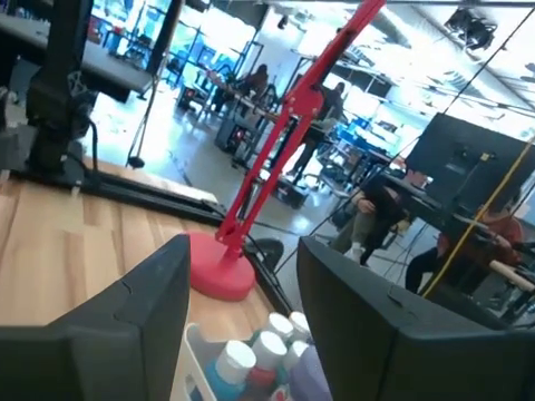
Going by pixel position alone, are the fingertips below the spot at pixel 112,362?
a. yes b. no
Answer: b
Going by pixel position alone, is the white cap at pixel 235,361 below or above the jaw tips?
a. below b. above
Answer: a
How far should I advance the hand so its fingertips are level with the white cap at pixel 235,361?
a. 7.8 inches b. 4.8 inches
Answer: b
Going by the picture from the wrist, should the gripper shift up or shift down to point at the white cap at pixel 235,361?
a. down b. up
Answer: a
